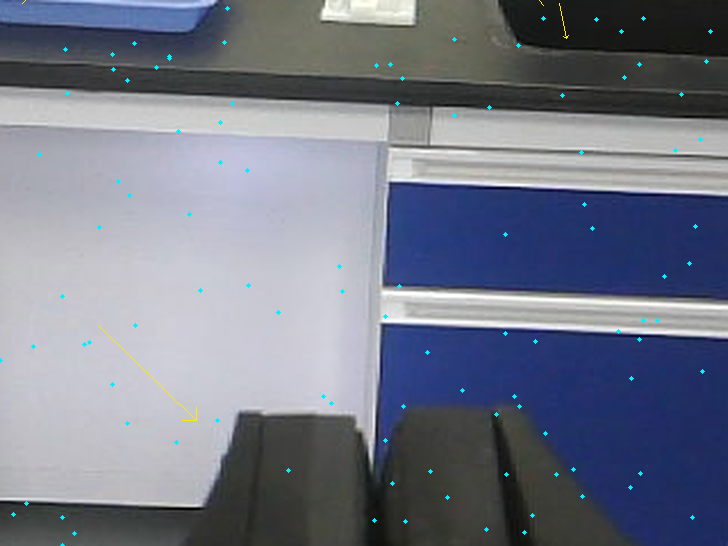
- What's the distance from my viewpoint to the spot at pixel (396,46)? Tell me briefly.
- Its depth is about 1085 mm.
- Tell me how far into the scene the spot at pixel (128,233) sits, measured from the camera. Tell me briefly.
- The depth is 1461 mm.
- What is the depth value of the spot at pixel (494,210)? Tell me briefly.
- Somewhere near 1055 mm.
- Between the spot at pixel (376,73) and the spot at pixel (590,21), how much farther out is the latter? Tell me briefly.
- About 487 mm.
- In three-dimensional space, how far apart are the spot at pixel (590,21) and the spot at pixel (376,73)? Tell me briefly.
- Just about 589 mm.
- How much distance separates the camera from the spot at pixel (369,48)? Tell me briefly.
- Roughly 1071 mm.
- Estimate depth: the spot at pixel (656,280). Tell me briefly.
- Maybe 1084 mm.
